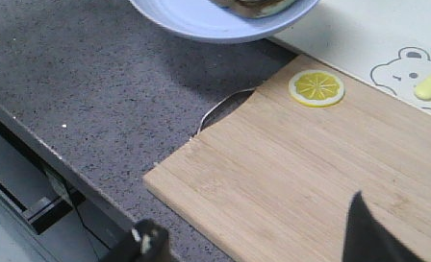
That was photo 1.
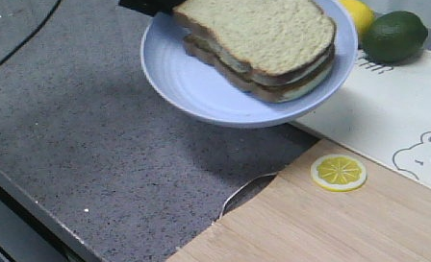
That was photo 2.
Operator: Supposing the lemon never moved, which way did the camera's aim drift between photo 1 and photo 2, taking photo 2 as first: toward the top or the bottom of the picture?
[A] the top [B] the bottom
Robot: [B] the bottom
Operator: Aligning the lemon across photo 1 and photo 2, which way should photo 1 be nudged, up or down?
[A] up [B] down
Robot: [B] down
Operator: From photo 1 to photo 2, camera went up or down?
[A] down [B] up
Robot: [B] up
